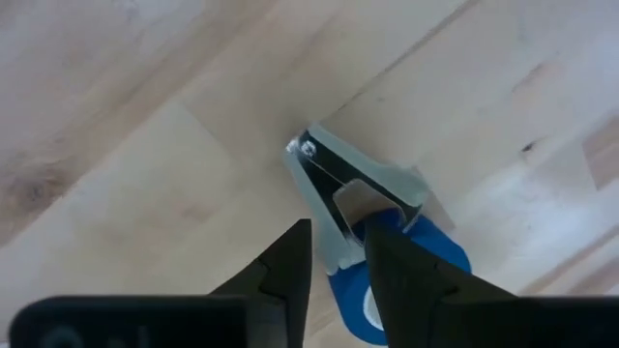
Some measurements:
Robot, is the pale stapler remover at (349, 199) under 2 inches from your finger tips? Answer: yes
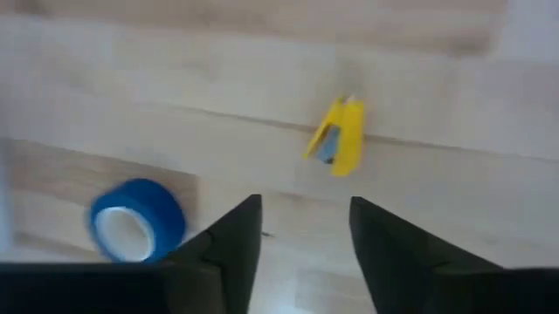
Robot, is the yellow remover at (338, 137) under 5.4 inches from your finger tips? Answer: yes
